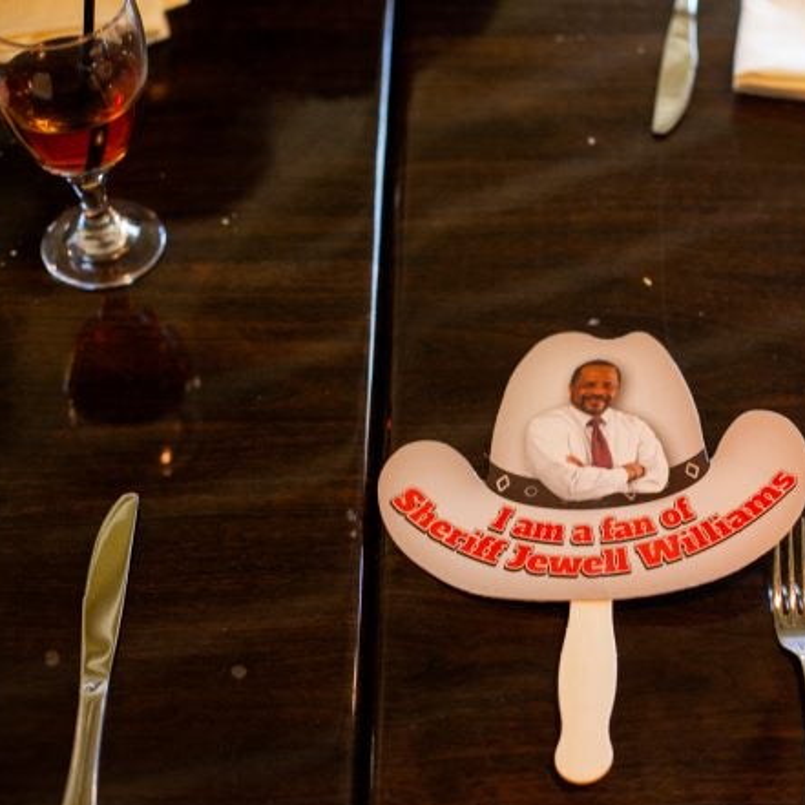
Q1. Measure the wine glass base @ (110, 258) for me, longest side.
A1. 0.074 m

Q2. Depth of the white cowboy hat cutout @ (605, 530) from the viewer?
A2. 1.098 m

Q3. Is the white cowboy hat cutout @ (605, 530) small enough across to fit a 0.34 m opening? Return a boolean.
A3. true

